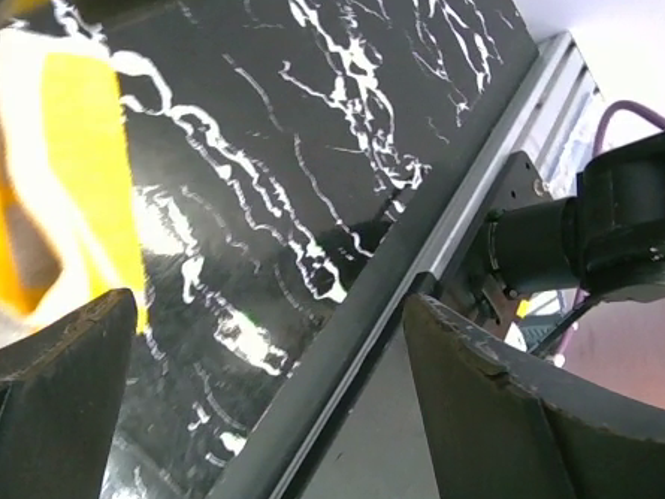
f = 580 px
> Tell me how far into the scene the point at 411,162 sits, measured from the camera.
41.1 cm
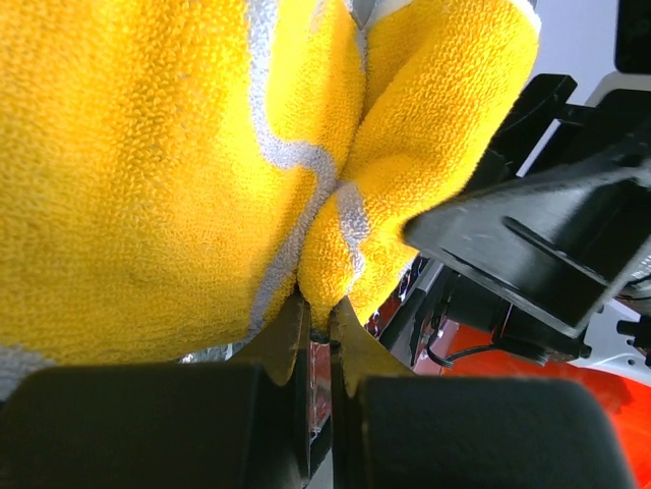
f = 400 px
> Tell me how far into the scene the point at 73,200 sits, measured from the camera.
6.5 cm
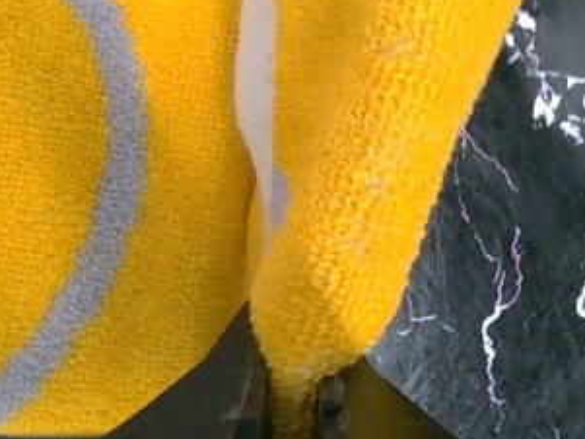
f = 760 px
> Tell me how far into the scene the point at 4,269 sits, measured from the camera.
14.2 cm
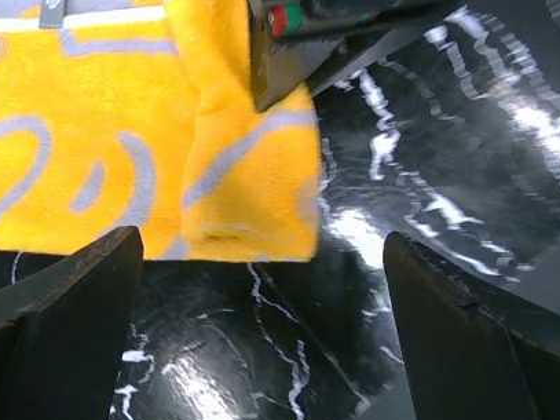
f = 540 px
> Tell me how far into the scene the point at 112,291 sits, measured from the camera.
12.6 cm
